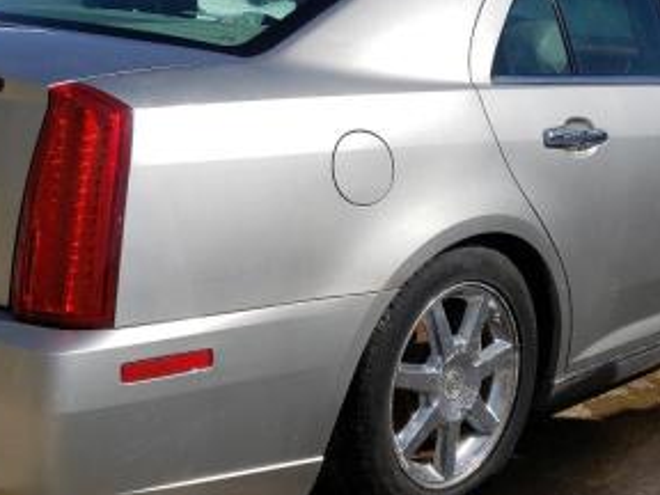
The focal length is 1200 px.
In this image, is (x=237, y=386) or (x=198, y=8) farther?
(x=198, y=8)

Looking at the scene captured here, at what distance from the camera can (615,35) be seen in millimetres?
3462

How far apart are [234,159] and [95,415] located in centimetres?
56

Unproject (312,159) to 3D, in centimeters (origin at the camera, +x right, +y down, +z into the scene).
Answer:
(-4, -18, 249)

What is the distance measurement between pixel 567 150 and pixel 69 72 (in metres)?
1.34

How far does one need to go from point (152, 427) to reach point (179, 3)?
124 cm

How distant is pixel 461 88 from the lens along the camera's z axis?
287 cm

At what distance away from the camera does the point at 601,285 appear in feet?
10.7

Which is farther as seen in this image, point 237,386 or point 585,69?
point 585,69

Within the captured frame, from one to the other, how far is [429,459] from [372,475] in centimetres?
29

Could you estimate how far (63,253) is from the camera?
2.22m

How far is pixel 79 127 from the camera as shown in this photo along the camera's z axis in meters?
2.24

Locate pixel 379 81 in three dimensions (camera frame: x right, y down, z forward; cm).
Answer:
(11, -38, 270)

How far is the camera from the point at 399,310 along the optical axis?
2.66 metres

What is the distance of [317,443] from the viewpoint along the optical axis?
2612 mm

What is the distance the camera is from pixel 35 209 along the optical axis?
7.33ft

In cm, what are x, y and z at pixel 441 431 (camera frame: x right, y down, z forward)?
(27, 45, 297)

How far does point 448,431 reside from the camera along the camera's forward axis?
2.98m

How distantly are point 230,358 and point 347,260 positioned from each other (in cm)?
34

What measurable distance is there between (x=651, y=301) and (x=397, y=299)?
1147 millimetres

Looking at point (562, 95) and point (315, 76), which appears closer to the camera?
point (315, 76)
